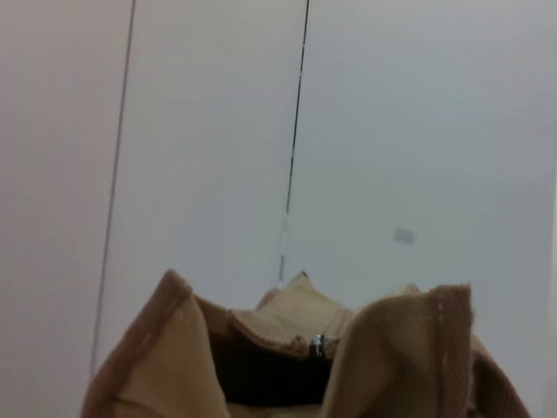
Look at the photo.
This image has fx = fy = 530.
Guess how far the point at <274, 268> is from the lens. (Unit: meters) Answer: 0.858 m
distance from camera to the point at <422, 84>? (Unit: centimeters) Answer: 82.1 cm
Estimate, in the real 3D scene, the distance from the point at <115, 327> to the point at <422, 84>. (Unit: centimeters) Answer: 57.1 cm
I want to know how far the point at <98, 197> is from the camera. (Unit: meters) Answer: 0.526 m
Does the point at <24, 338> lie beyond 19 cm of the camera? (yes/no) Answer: yes
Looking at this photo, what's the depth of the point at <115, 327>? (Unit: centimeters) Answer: 55.2 cm
